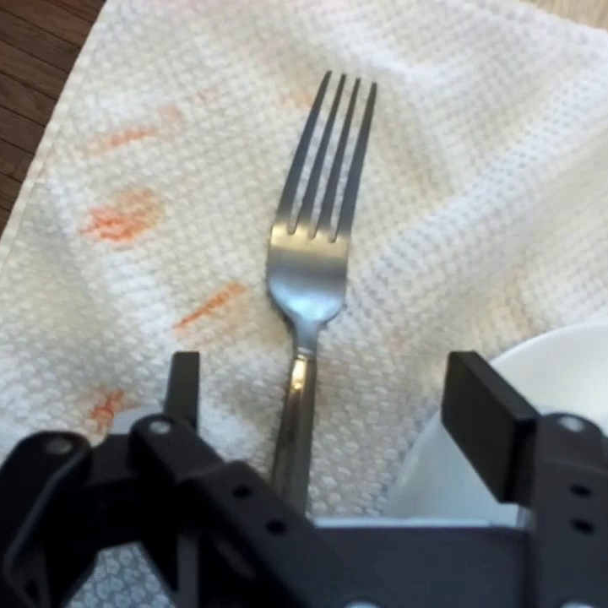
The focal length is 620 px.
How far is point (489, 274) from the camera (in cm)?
20.7
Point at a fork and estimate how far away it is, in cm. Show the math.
Pixel: (307, 241)
Edges: (268, 284), (343, 296)
Apparent span = sqrt((343 - 268)^2 + (296 - 284)^2) = 76 px
Actual span: about 2.5 cm
Depth = focal length * actual span / apparent span = 620 * 2.5 / 76 = 20.4 cm
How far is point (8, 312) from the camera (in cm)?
18.5
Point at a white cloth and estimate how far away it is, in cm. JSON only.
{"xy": [556, 191], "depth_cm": 21.4}
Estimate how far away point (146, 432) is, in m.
0.12
